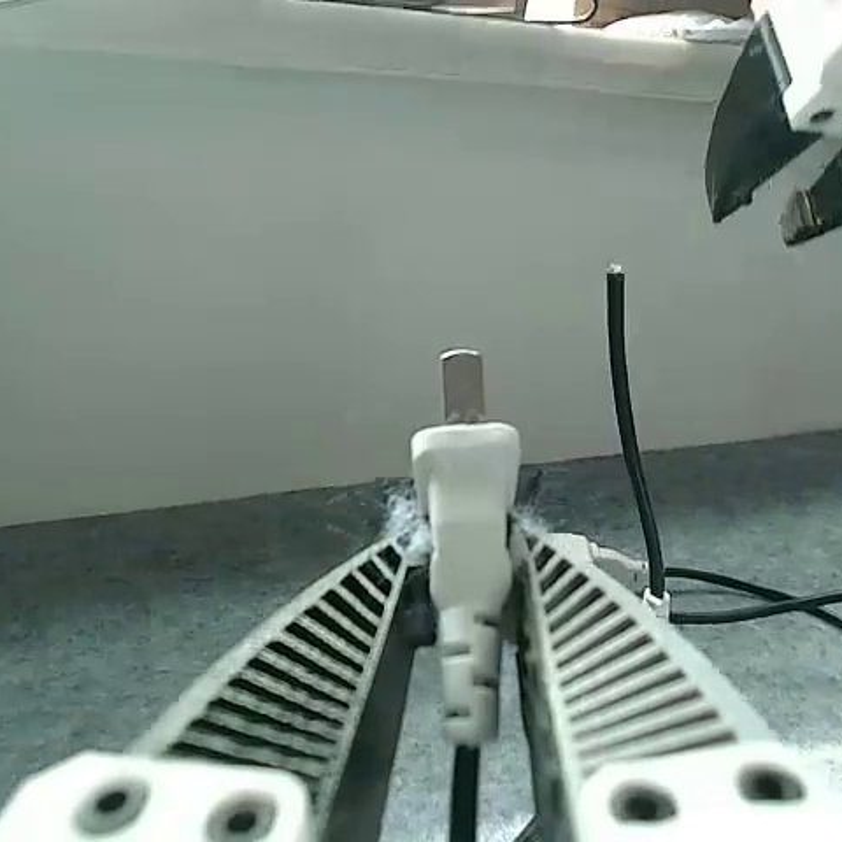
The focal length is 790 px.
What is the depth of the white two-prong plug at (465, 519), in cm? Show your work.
True span ≈ 6.1 cm
Opposite edges: (465, 351), (465, 744)
Span in pixels = 744 − 351 = 393 px
Depth = focal length × true span ÷ span in pixels = 790 × 6.1 ÷ 393 = 12.3 cm
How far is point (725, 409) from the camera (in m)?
0.57
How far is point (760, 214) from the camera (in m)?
0.53
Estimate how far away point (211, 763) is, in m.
0.08
